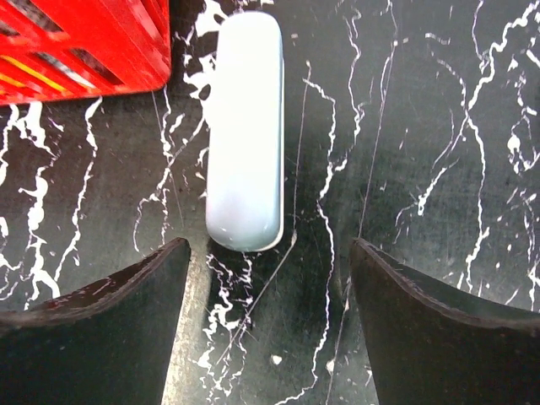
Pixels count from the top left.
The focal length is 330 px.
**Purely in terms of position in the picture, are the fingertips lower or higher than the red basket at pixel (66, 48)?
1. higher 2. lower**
2. lower

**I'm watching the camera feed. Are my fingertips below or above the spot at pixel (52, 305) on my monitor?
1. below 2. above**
2. above

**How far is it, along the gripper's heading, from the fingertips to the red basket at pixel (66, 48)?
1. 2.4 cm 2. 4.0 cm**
2. 4.0 cm

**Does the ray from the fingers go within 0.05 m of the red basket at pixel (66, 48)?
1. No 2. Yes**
1. No

